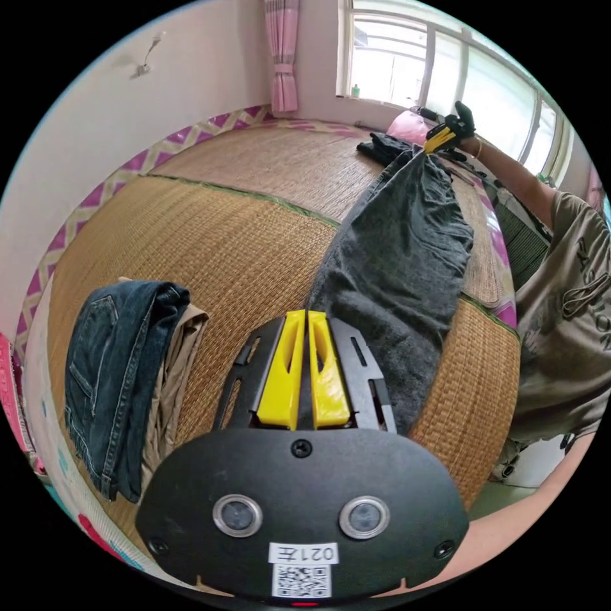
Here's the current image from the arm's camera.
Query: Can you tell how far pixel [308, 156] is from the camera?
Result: 54.2 centimeters
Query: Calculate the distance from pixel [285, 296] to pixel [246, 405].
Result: 19.6 centimeters
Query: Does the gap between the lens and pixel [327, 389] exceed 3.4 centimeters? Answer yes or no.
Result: yes
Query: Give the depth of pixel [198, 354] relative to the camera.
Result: 21.5 centimeters
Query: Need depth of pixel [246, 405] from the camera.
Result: 6.3 centimeters
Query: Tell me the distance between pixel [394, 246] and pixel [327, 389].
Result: 31.9 centimeters
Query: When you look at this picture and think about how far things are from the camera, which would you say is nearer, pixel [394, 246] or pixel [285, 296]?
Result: pixel [285, 296]
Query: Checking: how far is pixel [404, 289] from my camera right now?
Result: 25.3 centimeters
